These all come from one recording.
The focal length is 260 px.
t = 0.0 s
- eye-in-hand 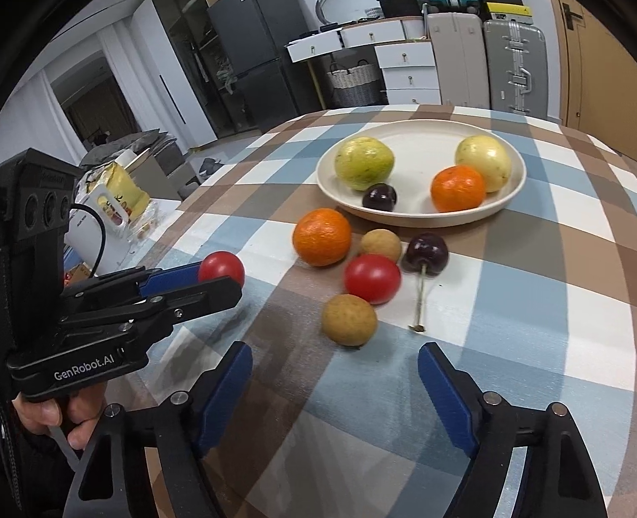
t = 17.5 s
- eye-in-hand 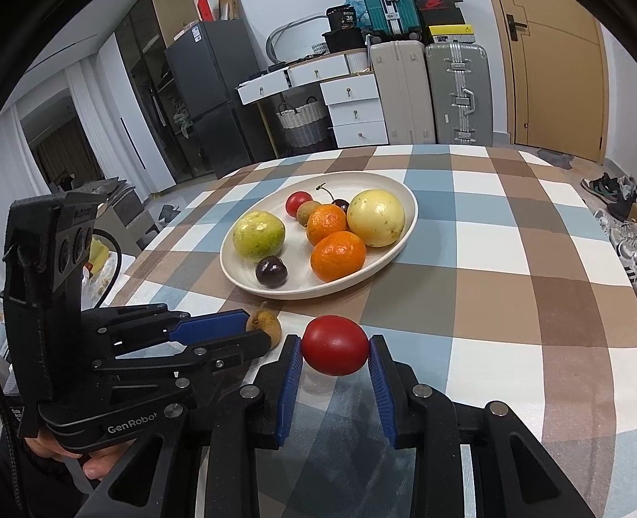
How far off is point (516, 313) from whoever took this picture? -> approx. 120mm
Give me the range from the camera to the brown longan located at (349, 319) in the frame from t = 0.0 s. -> approx. 109mm
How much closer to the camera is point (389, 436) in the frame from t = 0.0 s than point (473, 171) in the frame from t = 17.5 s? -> 173mm
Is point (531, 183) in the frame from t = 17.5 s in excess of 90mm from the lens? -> yes
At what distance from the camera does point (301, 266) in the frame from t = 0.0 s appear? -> approx. 174mm
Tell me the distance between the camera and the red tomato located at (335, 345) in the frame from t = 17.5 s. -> approx. 109mm
